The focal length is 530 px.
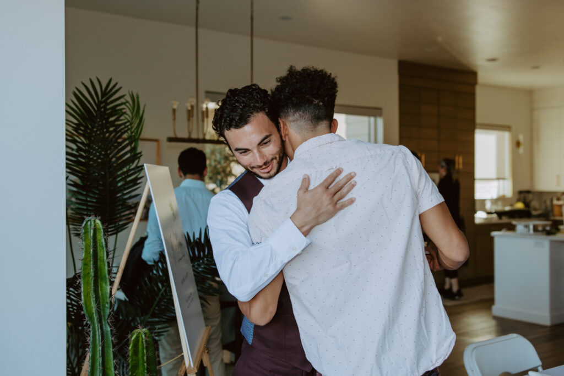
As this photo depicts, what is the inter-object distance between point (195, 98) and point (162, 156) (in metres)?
0.69

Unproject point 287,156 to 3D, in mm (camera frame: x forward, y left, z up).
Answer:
(1692, -17, 101)

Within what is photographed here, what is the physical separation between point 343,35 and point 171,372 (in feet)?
12.7

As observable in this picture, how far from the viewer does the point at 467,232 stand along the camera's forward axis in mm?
7770

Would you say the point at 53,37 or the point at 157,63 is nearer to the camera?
the point at 53,37

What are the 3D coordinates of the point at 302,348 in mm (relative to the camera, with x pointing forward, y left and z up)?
(1587, -61, -484)

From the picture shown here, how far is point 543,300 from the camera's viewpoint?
5551 mm

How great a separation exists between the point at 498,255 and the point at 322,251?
5222 millimetres

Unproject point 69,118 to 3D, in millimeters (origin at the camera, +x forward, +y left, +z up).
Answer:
(4551, 1842, 601)

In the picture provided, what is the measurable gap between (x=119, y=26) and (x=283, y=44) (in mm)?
1863

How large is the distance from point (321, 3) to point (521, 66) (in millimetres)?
4219

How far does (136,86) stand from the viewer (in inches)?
195

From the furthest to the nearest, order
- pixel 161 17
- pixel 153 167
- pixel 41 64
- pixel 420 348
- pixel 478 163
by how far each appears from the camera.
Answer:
pixel 478 163 > pixel 161 17 > pixel 153 167 > pixel 41 64 > pixel 420 348

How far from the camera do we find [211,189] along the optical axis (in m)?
5.53

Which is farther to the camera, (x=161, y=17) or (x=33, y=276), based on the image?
(x=161, y=17)

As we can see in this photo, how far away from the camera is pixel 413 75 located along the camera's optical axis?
7.16 metres

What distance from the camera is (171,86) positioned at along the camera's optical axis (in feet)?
17.0

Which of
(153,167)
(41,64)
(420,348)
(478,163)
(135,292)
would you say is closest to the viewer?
(420,348)

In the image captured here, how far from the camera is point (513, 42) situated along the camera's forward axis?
603cm

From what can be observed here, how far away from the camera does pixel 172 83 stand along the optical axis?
518 centimetres

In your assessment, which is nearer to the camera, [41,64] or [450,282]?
[41,64]

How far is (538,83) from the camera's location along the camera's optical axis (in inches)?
345

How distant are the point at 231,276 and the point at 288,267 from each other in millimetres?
151
